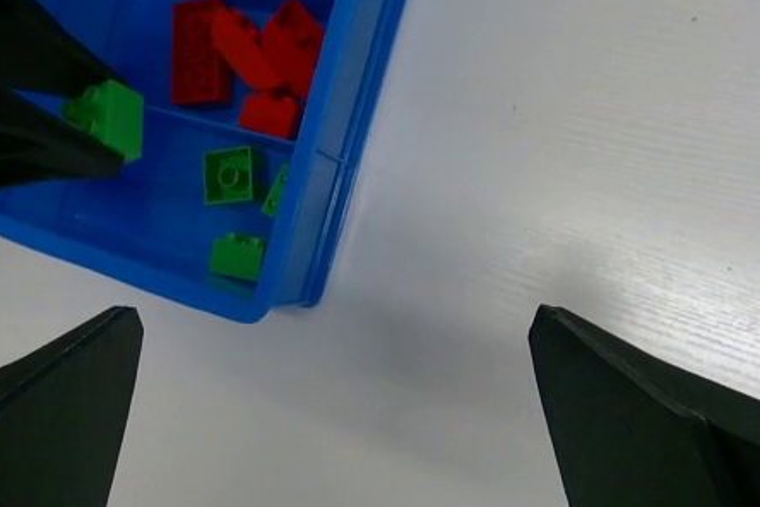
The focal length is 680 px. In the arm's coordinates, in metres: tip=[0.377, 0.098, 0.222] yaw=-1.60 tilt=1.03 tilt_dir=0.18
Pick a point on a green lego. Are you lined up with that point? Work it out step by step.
Green lego: at (108, 110)
Where the gripper would land if it went straight down: (476, 318)
Offset right in the picture ≈ -0.133 m
Offset up in the picture ≈ 0.088 m
Picture right, in the arm's axes = (cos(yaw), sin(yaw)) = (cos(-1.60), sin(-1.60)) = (-0.029, -1.000)
Picture up, in the arm's axes = (-sin(yaw), cos(yaw)) = (1.000, -0.029)
Move = offset right × picture right + offset up × picture up = -0.133 × (-0.029, -1.000) + 0.088 × (1.000, -0.029) = (0.092, 0.130) m
Goal = tip + move = (0.377, 0.098) + (0.092, 0.130) = (0.469, 0.228) m
Length of the move = √(0.092² + 0.130²) = 0.159 m
Lined up (within 0.02 m)? 0.159 ≥ 0.02, so no
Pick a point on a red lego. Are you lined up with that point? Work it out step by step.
Red lego: at (201, 72)
Where the gripper would land if it went straight down: (476, 318)
Offset right in the picture ≈ -0.156 m
Offset up in the picture ≈ 0.147 m
Picture right, in the arm's axes = (cos(yaw), sin(yaw)) = (cos(-1.60), sin(-1.60)) = (-0.029, -1.000)
Picture up, in the arm's axes = (-sin(yaw), cos(yaw)) = (1.000, -0.029)
Move = offset right × picture right + offset up × picture up = -0.156 × (-0.029, -1.000) + 0.147 × (1.000, -0.029) = (0.152, 0.152) m
Goal = tip + move = (0.377, 0.098) + (0.152, 0.152) = (0.529, 0.250) m
Length of the move = √(0.152² + 0.152²) = 0.215 m
Lined up (within 0.02 m)? 0.215 ≥ 0.02, so no
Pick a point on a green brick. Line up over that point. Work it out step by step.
Green brick: at (235, 170)
Where the gripper would land if it went straight down: (476, 318)
Offset right in the picture ≈ -0.133 m
Offset up in the picture ≈ 0.086 m
Picture right, in the arm's axes = (cos(yaw), sin(yaw)) = (cos(-1.60), sin(-1.60)) = (-0.029, -1.000)
Picture up, in the arm's axes = (-sin(yaw), cos(yaw)) = (1.000, -0.029)
Move = offset right × picture right + offset up × picture up = -0.133 × (-0.029, -1.000) + 0.086 × (1.000, -0.029) = (0.090, 0.131) m
Goal = tip + move = (0.377, 0.098) + (0.090, 0.131) = (0.467, 0.229) m
Length of the move = √(0.090² + 0.131²) = 0.159 m
Lined up before the move (within 0.02 m)? 0.159 ≥ 0.02, so no
